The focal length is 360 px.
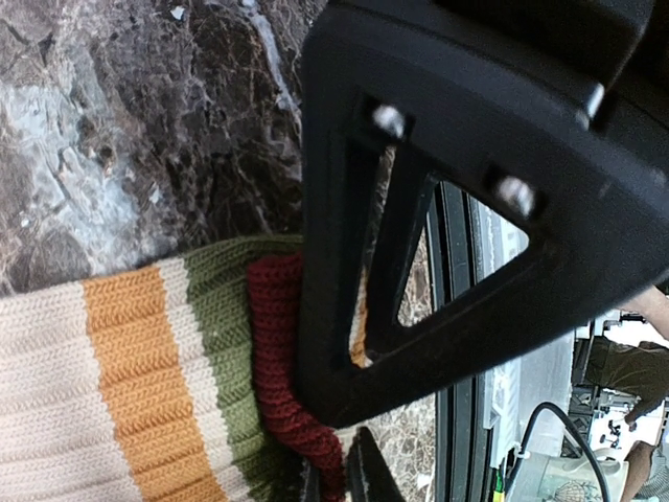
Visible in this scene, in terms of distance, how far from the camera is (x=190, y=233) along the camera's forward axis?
0.07 meters

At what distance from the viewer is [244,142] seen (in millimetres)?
85

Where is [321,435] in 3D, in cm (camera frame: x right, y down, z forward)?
(-0.1, 4.4, 7.9)

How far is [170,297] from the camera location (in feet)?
0.23

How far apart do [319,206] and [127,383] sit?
0.167ft

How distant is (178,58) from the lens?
0.07 meters

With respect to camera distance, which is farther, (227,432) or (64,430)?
(227,432)

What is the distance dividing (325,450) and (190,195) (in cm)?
6.7

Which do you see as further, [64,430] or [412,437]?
[412,437]

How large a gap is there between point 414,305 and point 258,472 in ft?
0.28

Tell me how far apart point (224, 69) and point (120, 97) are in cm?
2.8

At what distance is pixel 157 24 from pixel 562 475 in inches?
25.77

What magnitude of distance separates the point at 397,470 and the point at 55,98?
167mm

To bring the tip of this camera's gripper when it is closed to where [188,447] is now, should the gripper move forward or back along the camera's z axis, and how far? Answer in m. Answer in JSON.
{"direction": "back", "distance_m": 0.025}

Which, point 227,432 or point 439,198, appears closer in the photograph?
point 227,432

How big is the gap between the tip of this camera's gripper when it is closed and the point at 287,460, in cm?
1.4

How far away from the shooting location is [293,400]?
80 mm

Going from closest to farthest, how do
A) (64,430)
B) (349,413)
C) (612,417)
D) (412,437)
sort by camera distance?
(64,430) < (349,413) < (412,437) < (612,417)

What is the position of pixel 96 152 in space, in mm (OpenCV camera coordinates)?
(-46, -20, 60)

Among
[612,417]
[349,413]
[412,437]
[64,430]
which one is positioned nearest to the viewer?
[64,430]

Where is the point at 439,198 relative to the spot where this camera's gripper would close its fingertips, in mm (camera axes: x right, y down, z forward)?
(49, -78, 63)

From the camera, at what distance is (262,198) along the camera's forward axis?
0.09 meters

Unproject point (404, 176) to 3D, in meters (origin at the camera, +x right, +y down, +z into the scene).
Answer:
(0.022, -0.022, 0.099)

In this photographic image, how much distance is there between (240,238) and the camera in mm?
82

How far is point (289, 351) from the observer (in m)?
0.08

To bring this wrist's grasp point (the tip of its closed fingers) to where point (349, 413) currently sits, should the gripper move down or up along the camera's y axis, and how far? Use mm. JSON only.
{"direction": "up", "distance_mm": 19}

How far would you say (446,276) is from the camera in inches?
6.25
